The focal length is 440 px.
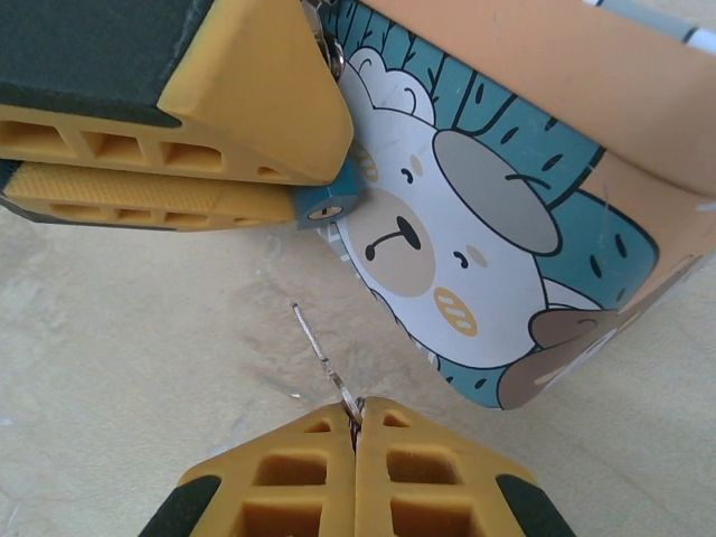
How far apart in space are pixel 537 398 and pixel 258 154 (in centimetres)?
13.2

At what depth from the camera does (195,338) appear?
18.6 cm

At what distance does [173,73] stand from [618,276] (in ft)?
0.232

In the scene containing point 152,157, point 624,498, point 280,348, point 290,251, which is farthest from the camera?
point 290,251

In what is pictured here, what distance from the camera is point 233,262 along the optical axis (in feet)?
0.668

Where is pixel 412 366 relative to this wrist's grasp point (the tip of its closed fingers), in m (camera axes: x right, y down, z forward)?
(0.021, 0.004, 0.073)

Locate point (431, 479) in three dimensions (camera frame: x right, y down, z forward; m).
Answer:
(0.013, 0.036, 0.074)

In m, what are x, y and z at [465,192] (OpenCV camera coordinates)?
(0.020, -0.013, 0.081)

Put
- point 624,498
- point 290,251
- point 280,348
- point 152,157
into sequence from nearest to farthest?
1. point 152,157
2. point 624,498
3. point 280,348
4. point 290,251

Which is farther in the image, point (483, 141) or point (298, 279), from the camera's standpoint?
point (298, 279)

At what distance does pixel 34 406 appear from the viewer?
18.1 centimetres

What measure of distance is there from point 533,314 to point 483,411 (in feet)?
0.294

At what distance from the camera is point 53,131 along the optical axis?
6.9 cm

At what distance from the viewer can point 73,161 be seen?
0.074 m

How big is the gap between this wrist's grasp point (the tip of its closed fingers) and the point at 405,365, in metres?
0.076

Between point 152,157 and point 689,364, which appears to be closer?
point 152,157

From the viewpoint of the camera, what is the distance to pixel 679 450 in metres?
0.141

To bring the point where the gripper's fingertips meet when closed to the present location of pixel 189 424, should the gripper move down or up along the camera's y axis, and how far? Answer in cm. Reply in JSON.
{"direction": "down", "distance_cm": 2.7}

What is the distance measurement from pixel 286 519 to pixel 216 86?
0.062 m

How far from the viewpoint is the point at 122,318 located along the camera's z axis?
19.7 centimetres

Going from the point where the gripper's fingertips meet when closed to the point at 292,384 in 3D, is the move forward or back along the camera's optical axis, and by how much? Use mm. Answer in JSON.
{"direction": "forward", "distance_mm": 76}

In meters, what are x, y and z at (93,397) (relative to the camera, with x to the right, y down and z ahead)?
(-0.107, 0.054, 0.179)

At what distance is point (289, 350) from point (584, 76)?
144 millimetres

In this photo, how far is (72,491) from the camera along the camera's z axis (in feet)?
0.529

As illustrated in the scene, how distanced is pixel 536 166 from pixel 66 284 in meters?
0.222

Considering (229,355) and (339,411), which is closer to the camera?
(339,411)

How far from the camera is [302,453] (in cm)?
7.2
